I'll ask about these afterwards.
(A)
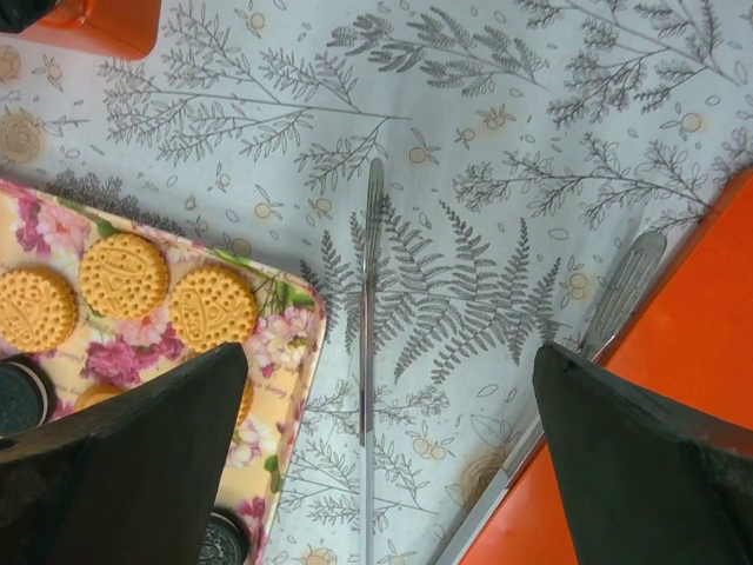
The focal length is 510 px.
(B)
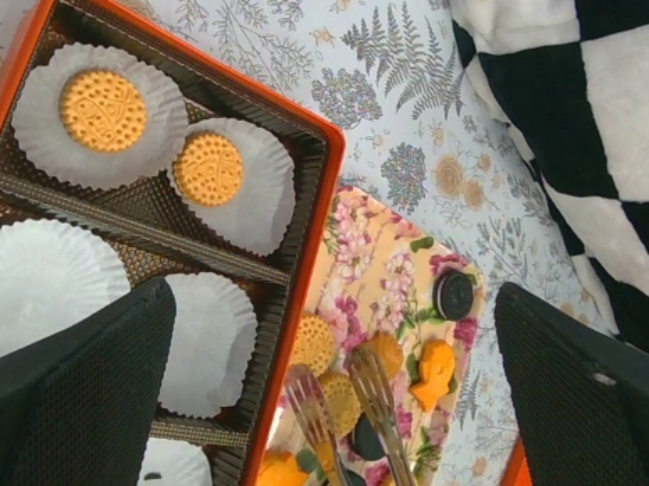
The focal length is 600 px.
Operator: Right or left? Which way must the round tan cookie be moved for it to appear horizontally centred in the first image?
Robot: right
